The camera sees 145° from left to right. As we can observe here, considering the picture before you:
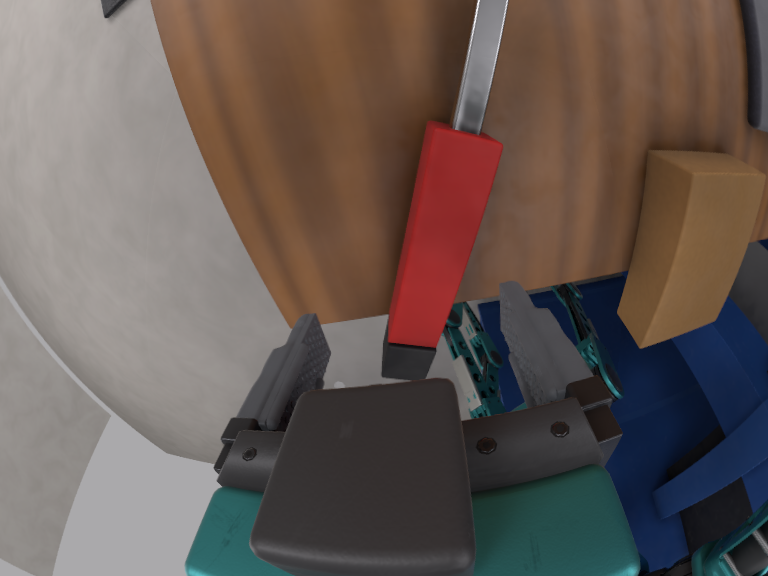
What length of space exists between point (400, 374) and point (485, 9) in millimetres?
244

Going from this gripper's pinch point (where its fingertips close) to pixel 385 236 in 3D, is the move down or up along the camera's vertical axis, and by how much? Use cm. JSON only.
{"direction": "up", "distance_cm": 5.2}

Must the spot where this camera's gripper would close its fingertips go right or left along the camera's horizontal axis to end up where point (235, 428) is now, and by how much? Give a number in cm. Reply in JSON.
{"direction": "left", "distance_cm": 6.5}

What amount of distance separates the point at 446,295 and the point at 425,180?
7.5 cm

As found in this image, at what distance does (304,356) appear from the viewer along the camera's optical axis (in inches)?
5.05

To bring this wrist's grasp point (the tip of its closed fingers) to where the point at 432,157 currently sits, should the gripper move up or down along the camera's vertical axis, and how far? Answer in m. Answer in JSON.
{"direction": "up", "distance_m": 0.080}

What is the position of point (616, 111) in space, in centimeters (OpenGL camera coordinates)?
(15.2, 11.6, -13.4)

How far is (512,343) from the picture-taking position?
128 millimetres

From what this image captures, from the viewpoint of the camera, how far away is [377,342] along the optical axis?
1.55 meters

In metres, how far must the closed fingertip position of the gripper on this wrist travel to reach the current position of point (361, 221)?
0.08

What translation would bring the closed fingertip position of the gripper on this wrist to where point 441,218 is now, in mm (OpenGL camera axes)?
(17, 54, 1)

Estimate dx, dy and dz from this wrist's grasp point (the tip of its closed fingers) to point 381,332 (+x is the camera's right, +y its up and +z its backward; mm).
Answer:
(-26, -205, -1351)

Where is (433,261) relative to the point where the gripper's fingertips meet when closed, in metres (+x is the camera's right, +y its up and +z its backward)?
(0.015, 0.032, -0.015)

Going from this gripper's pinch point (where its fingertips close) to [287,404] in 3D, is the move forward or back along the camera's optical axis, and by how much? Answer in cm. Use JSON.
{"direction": "back", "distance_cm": 4.7}

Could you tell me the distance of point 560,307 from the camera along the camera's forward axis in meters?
1.20

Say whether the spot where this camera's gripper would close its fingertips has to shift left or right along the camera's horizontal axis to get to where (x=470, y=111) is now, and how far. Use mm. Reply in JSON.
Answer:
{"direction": "right", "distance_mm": 29}

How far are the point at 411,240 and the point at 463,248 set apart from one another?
0.03 m

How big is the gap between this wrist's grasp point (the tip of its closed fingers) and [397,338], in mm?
58

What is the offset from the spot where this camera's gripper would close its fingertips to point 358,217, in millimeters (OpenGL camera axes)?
(-30, 64, -39)

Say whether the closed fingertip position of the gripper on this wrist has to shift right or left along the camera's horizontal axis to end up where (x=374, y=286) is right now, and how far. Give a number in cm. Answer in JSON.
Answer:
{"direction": "left", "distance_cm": 2.1}
